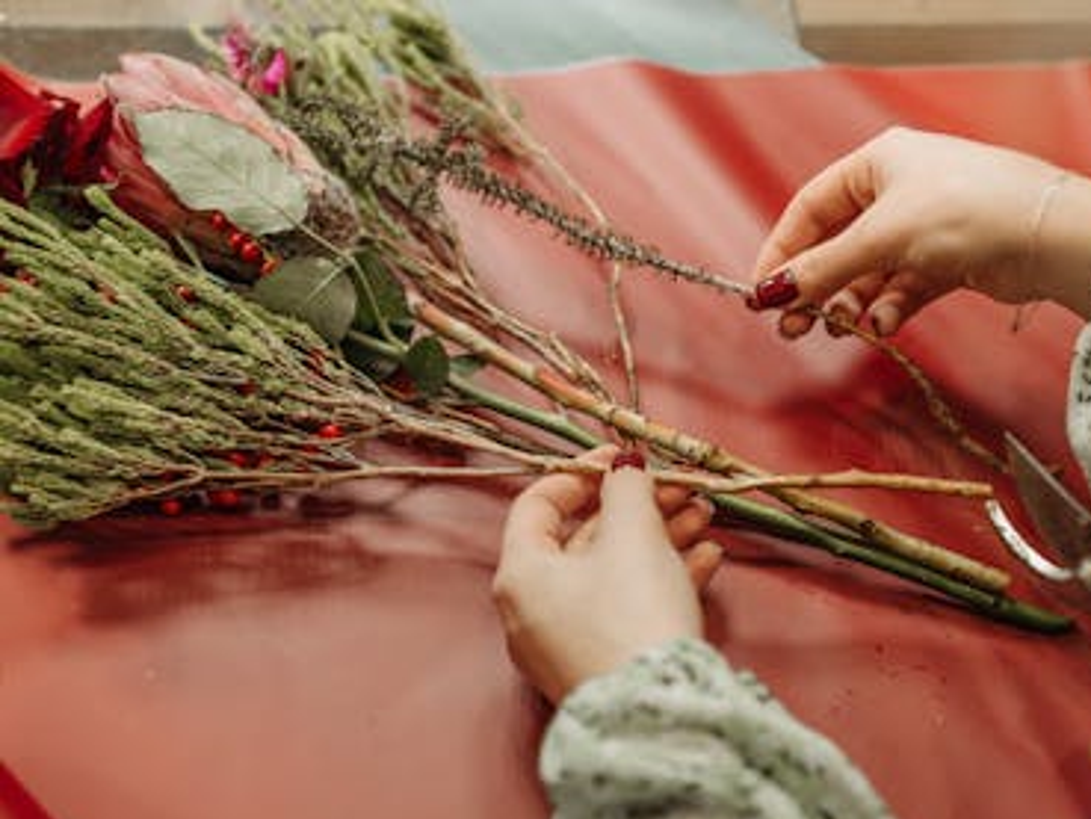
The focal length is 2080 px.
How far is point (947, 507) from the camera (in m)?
0.895
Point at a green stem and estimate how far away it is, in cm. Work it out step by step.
Location: (776, 515)
Edge pixels: (356, 338), (1071, 628)
Span in pixels = √((1071 - 356)² + (628 - 338)²) = 772 px
Actual span ≈ 31.8 cm
Depth = focal length · actual span / span in pixels = 2080 · 31.8 / 772 = 85.7 cm
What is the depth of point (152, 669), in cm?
79.2
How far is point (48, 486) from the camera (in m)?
0.783
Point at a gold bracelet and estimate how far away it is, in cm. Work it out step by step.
Location: (1033, 246)
Edge pixels: (1018, 329), (1059, 170)
Span in pixels = √((1059 - 1018)² + (329 - 170)²) = 164 px
Actual span ≈ 6.8 cm
Depth = focal length · actual span / span in pixels = 2080 · 6.8 / 164 = 86.2 cm
